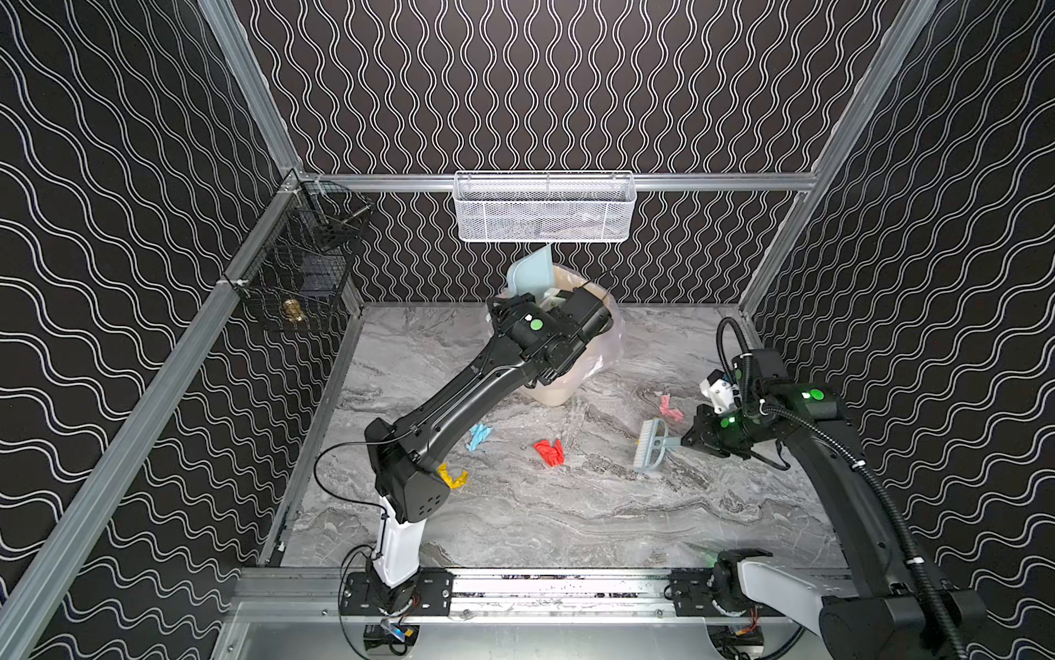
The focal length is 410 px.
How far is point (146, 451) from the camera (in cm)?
54.3
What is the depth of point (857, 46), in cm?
76.4
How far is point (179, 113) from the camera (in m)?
0.639
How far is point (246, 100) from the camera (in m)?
0.798
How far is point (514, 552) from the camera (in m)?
0.809
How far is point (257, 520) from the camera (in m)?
0.831
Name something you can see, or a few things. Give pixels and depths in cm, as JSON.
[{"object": "red paper scrap", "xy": [553, 454], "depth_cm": 91.1}, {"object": "aluminium right frame post", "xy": [901, 37], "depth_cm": 72.2}, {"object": "black wire basket", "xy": [296, 270], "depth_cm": 94.1}, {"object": "white wire mesh basket", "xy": [564, 207], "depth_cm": 103.9}, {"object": "aluminium corner frame post", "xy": [238, 45], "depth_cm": 73.3}]
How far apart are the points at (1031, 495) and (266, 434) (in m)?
1.243
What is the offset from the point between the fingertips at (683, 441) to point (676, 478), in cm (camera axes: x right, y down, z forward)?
3.9, 11.3, 14.8
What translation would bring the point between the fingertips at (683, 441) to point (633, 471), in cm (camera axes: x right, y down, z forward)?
-5.2, 10.1, 15.6
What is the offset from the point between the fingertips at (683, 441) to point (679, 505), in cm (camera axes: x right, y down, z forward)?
3.4, 16.0, 11.6
